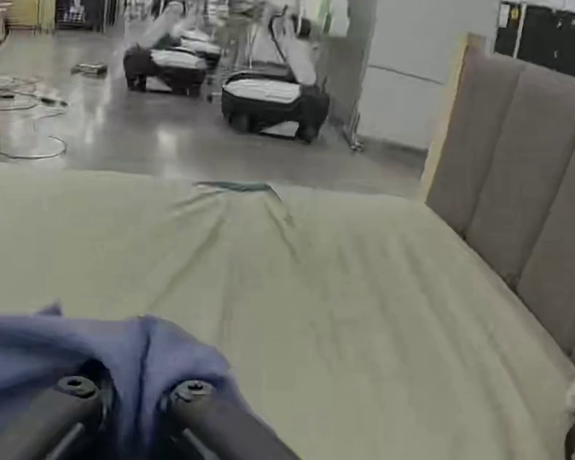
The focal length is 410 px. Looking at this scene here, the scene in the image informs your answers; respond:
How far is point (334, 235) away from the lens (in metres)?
0.705

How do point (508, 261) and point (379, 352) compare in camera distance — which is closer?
point (379, 352)

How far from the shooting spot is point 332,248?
2.174ft

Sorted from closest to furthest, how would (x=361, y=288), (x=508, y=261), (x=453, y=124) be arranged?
(x=361, y=288), (x=508, y=261), (x=453, y=124)

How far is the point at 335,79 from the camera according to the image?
3.134 metres

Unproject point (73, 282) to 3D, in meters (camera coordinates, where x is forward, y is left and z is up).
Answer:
(0.444, 0.250, -0.068)

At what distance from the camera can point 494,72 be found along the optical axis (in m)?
0.705

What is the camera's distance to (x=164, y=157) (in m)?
2.087

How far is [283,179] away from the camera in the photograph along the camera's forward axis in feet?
7.128

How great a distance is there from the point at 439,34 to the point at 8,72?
3.588 metres

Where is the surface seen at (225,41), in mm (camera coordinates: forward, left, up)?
(3554, 503, 1735)

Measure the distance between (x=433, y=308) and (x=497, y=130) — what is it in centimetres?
35.5

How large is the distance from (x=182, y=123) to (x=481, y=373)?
2.491 metres

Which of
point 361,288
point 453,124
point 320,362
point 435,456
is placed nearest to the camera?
point 435,456

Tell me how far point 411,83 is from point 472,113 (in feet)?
7.049

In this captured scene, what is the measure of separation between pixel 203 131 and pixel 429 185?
75.73 inches

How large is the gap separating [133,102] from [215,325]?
2795 millimetres

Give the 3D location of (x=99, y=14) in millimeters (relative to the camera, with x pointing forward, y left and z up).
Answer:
(5368, 2776, 3403)

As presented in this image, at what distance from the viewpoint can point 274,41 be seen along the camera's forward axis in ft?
8.282

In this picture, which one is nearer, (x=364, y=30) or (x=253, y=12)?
(x=364, y=30)

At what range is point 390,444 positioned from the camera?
37.4cm

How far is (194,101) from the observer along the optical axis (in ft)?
10.251
